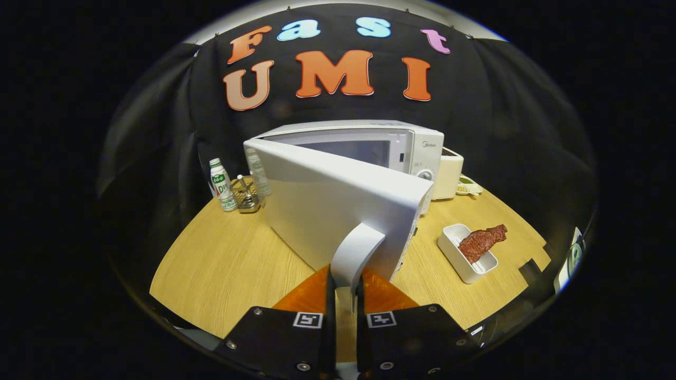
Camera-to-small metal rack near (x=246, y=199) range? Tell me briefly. 502 millimeters from the camera.
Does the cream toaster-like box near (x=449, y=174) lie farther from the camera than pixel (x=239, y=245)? Yes.
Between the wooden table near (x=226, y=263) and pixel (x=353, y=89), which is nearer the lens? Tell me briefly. The wooden table near (x=226, y=263).
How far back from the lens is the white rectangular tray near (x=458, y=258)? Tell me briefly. The depth is 265 millimeters.
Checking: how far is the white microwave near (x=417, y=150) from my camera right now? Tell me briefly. 324 millimeters from the camera.
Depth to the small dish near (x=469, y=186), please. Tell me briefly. Somewhere near 561 millimeters.
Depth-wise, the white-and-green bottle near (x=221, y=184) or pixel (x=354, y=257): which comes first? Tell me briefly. Pixel (x=354, y=257).
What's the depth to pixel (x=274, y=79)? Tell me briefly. 569 millimeters or so.
